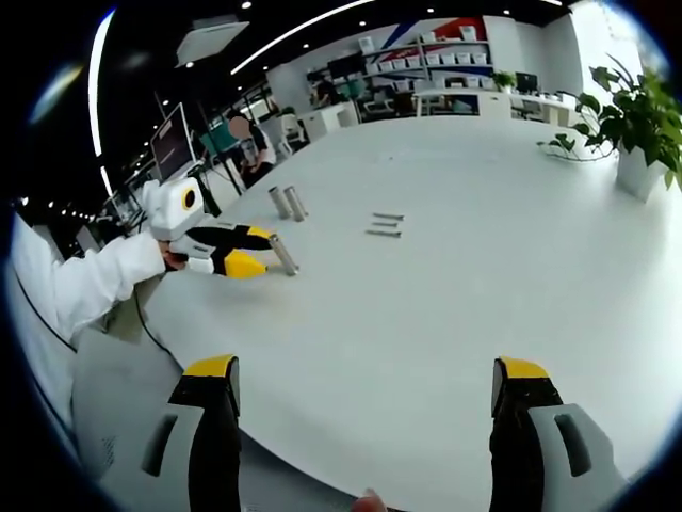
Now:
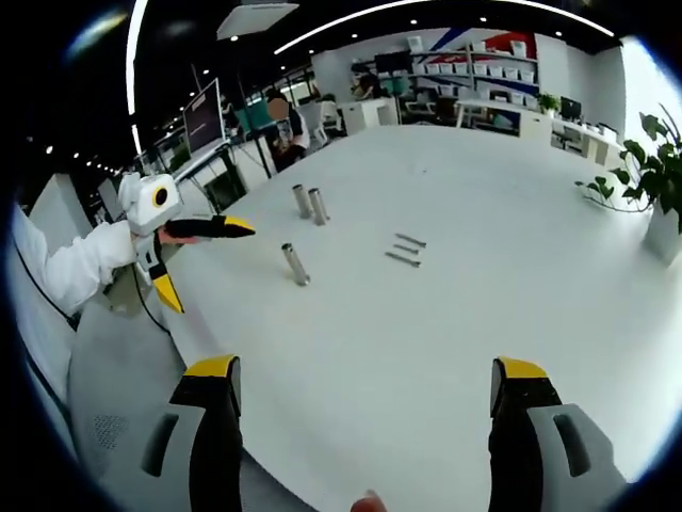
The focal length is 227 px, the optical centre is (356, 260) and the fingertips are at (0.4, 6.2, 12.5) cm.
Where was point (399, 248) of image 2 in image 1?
[378, 225]
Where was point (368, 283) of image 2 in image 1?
[354, 260]
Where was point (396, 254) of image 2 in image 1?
[376, 231]
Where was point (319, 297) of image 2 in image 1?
[309, 284]
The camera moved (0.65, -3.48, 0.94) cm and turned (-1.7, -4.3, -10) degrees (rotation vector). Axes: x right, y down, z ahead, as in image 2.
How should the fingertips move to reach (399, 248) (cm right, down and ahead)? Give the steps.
In image 1: (378, 225)
Lens distortion: small
With the camera's turn undone = (378, 225) rotated by (1.7, 4.3, 10) degrees = (402, 224)
Disparity in y = 224 - 248 = -24 px
Pixels from centre = 224 - 260 = -36 px
Depth = (focal length * move down - pixels from centre * move ahead) / disparity = (227 * (-3.48) - (-36) * 0.94) / (-24) = (-789.96 - (-33.84)) / (-24) = -756.12 / (-24) = 31.5 cm
Right of the camera = (x - centre x) * depth / focal length = (399 - 356) * 31.5 / 227 = 6.0 cm
Down from the camera = (y - centre y) * depth / focal length = (248 - 260) * 31.5 / 227 = -1.7 cm
From the fingertips = (right, down, depth) - fingertips = (6.0, -1.7, 31.5) - (0.4, 6.2, 12.5) = (5.6, -7.9, 19.0) cm
If I closed now, would that point be between the fingertips? no
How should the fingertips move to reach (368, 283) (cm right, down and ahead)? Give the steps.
In image 1: (354, 260)
Lens distortion: small
With the camera's turn undone = (354, 260) rotated by (1.7, 4.3, 10) degrees = (372, 254)
Disparity in y = 254 - 283 = -29 px
Pixels from centre = 254 - 260 = -6 px
Depth = (focal length * move down - pixels from centre * move ahead) / disparity = (227 * (-3.48) - (-6) * 0.94) / (-29) = (-789.96 - (-5.64)) / (-29) = -784.32 / (-29) = 27.0 cm
Right of the camera = (x - centre x) * depth / focal length = (368 - 356) * 27.0 / 227 = 1.4 cm
Down from the camera = (y - centre y) * depth / focal length = (283 - 260) * 27.0 / 227 = 2.7 cm
From the fingertips = (right, down, depth) - fingertips = (1.4, 2.7, 27.0) - (0.4, 6.2, 12.5) = (1.0, -3.5, 14.5) cm
If I closed now, would that point be between the fingertips? no
